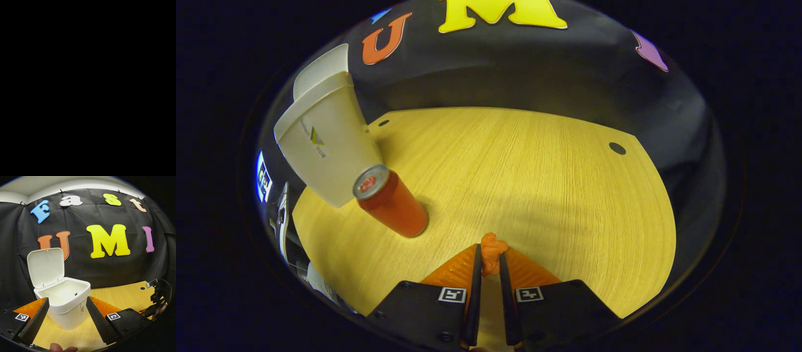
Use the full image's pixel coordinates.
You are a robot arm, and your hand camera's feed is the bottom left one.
From the camera's viewpoint, the closer of the surface at 32,289 and the white garbage bin at pixel 66,313 is the white garbage bin at pixel 66,313.
From the camera's viewpoint, the closer of the surface at 51,294 and the surface at 62,235 is the surface at 51,294.
Looking through the camera, the surface at 29,283 is about 63.9 cm away.
The distance from the camera to the surface at 102,219 comes out to 56.6 cm.
The estimated depth of the surface at 76,225 from the camera is 57.6 cm.
A string stretched from the surface at 32,289 to the white garbage bin at pixel 66,313 would measure 72.5 cm.
The straight-line distance between the surface at 29,283 and the surface at 102,219 is 101.5 cm.
The image puts the surface at 42,246 at a depth of 59.8 cm.
